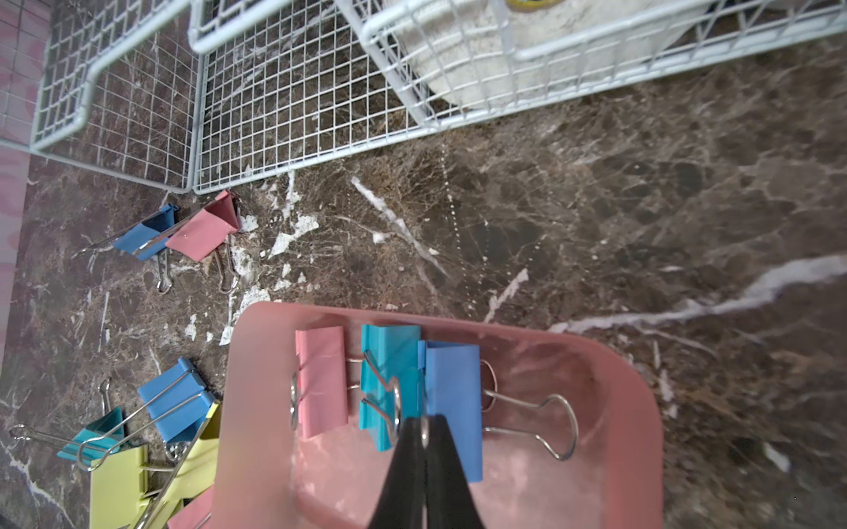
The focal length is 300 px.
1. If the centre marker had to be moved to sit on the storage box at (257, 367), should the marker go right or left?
Left
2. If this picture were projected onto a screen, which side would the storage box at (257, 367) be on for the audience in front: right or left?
Left
